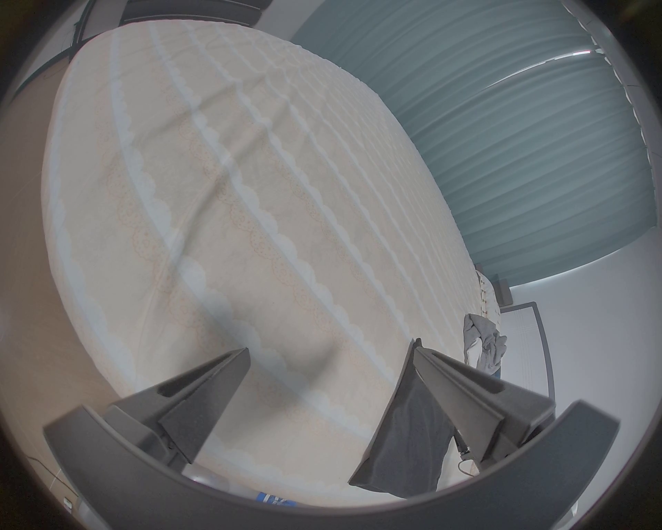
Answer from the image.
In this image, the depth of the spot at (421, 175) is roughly 702mm.
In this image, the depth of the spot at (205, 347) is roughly 94mm.
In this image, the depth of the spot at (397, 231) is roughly 320mm.
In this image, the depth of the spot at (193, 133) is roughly 119mm.
